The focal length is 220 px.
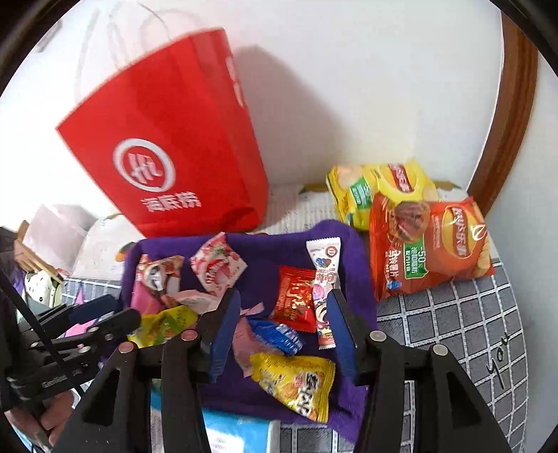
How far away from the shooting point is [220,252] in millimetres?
270

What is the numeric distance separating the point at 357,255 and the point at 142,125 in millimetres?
268

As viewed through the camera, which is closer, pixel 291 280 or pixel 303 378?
pixel 303 378

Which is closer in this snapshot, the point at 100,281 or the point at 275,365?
the point at 275,365

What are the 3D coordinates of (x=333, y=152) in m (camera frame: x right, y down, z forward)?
(0.090, -0.124, 0.342)

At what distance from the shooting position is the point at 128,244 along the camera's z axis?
368 millimetres

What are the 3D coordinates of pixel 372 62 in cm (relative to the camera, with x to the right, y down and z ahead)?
(12.6, -22.9, 21.9)

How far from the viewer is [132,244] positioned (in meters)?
0.36

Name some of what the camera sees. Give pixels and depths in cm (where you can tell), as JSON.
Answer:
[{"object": "grid-patterned cloth", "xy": [467, 337]}, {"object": "orange chip bag", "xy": [432, 252], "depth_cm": 20.2}]

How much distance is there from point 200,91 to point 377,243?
23.6cm

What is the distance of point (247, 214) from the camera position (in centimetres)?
29.2

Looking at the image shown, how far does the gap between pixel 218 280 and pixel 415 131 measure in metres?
0.39

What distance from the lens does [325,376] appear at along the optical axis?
0.557 feet

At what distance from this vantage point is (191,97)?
15.8cm

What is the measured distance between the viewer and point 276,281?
0.26 metres

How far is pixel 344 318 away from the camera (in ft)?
0.28

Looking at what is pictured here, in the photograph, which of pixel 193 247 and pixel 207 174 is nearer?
pixel 207 174

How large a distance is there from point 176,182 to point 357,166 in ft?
0.81
